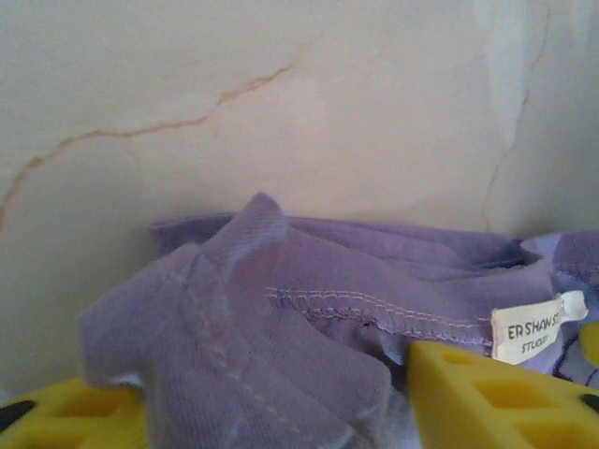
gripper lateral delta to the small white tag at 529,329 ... right by 7 centimetres
